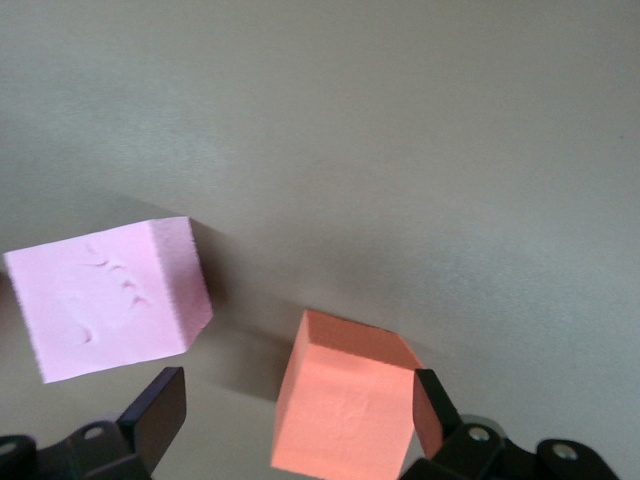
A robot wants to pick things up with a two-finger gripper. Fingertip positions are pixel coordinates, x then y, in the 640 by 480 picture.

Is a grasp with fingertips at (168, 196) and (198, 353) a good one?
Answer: Yes

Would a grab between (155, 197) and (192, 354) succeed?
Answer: Yes

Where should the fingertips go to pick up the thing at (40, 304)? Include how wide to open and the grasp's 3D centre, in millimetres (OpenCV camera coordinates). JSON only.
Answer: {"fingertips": [[100, 207], [152, 366]], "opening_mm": 84, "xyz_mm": [-99, 23, 195]}

